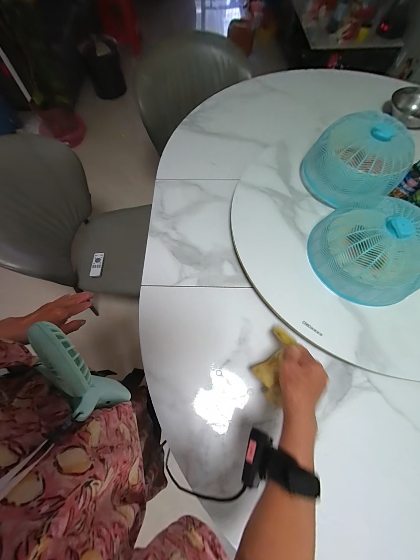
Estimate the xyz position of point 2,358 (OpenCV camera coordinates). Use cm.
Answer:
(-21.6, 8.2, 21.1)

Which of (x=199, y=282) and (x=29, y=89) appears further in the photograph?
(x=29, y=89)

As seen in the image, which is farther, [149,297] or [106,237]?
[106,237]

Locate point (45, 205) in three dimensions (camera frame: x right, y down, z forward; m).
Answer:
(-0.598, -0.270, 0.756)

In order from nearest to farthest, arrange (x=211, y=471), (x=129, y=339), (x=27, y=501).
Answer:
(x=27, y=501), (x=211, y=471), (x=129, y=339)

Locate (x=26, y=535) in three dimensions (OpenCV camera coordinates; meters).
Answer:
(-0.099, 0.137, 0.108)

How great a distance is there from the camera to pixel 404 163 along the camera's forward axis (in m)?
0.51

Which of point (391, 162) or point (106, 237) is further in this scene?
point (106, 237)

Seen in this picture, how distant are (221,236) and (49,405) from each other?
18.88 inches

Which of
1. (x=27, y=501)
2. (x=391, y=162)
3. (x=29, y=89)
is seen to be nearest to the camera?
(x=27, y=501)

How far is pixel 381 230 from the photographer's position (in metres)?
0.42

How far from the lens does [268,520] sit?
0.22 m

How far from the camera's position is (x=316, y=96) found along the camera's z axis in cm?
82.8

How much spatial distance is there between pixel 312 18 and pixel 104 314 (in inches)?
100.86

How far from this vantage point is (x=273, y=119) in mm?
877

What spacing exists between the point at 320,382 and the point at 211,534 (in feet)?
0.75

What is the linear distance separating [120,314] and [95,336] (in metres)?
0.19

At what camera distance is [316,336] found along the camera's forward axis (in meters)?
0.45

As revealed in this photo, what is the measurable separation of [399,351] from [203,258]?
17.86 inches

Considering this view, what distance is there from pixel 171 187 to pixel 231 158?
0.676 ft

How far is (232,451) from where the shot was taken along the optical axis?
1.301 feet

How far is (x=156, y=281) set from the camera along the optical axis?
521 millimetres

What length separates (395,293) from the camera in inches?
17.59
